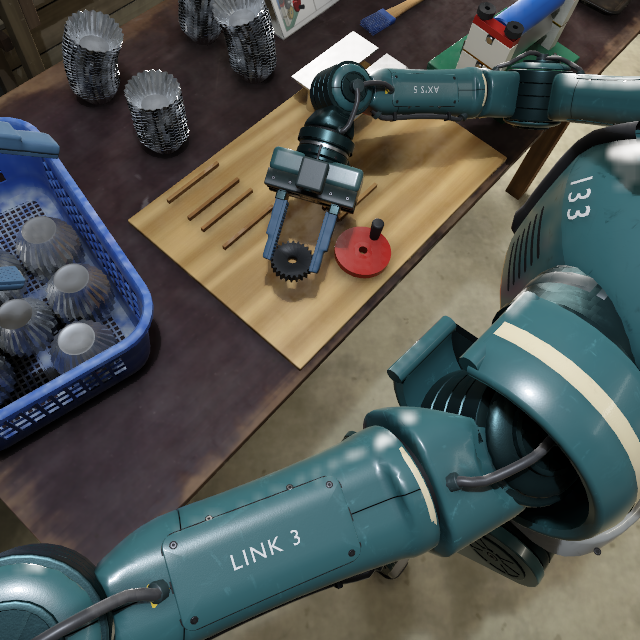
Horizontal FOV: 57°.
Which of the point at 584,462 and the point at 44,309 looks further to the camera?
the point at 44,309

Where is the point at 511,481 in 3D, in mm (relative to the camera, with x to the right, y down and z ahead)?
(117, 98, 361)

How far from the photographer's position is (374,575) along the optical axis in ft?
4.800

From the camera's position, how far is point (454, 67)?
3.353ft

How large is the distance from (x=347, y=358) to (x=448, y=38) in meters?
0.900

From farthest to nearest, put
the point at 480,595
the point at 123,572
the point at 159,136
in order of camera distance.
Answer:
the point at 480,595 → the point at 159,136 → the point at 123,572

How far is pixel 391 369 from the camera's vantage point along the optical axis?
17.40 inches

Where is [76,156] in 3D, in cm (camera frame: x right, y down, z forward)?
(-36.6, -24.5, 89.0)

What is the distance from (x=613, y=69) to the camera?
235.8 centimetres

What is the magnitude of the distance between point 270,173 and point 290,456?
102.0cm

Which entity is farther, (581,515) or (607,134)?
(607,134)

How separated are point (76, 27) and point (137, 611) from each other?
0.813 metres

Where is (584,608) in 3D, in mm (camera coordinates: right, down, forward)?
(658, 717, 1474)

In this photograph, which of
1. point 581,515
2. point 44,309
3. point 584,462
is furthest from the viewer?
point 44,309

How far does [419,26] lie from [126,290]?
2.450 feet

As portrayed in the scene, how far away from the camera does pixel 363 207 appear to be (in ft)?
2.905

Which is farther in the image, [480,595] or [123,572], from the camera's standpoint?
[480,595]

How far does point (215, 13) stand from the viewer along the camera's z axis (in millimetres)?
866

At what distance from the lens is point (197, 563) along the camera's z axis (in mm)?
306

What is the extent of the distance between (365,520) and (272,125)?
74.3cm

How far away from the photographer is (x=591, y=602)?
1481 mm

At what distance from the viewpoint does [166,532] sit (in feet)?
1.020

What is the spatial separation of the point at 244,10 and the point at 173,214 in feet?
1.092
